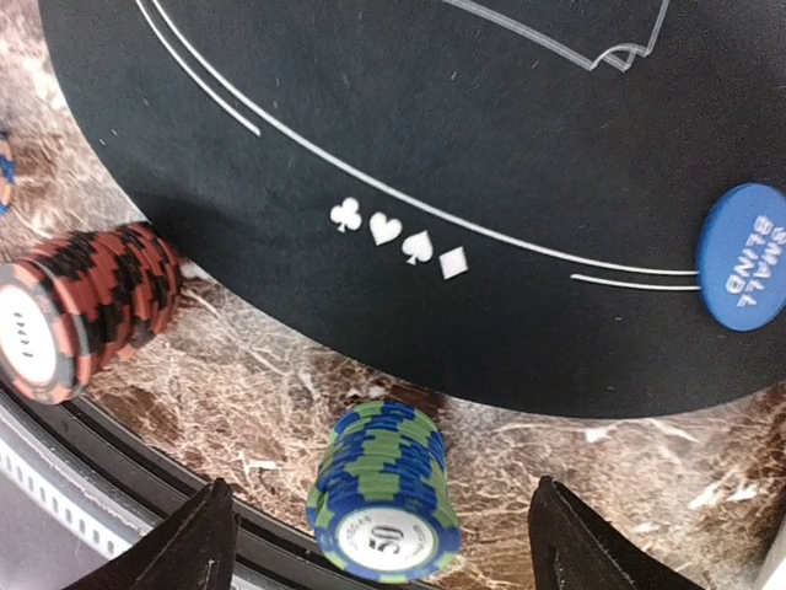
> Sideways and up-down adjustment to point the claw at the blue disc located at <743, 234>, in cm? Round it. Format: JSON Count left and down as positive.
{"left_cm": -11, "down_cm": -6}
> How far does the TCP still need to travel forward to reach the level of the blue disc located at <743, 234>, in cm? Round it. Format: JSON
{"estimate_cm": 4}
